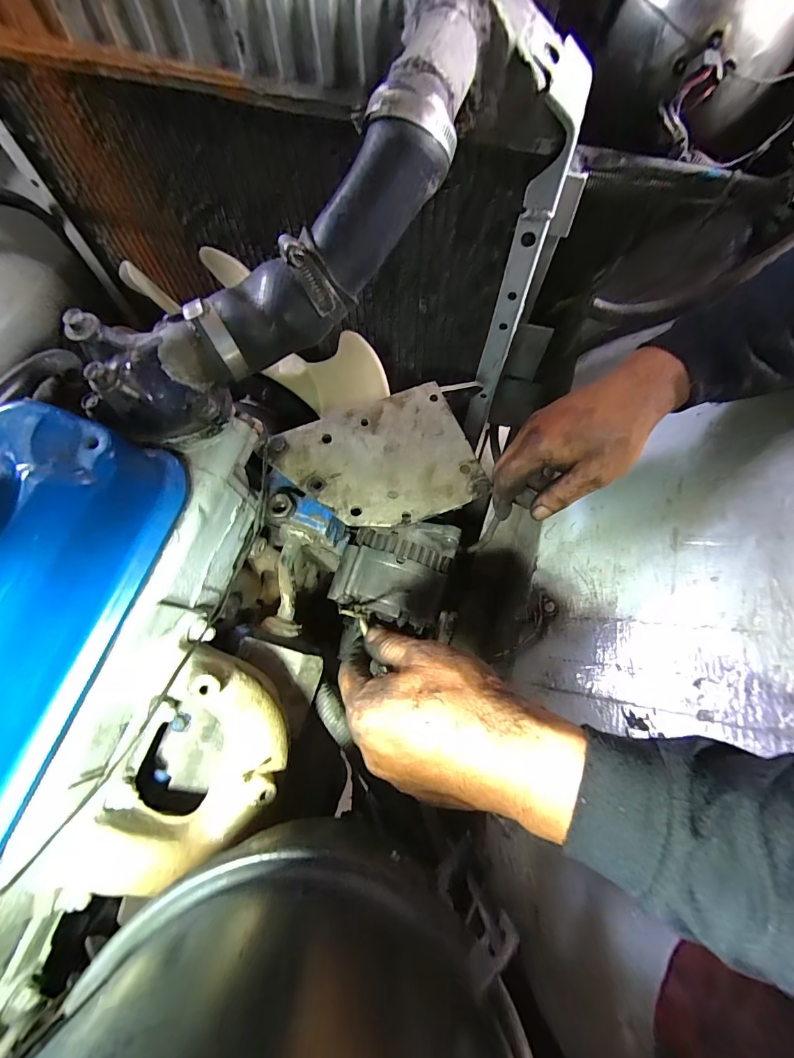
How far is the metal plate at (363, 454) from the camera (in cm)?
39.7
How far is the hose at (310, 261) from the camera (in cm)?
27.3
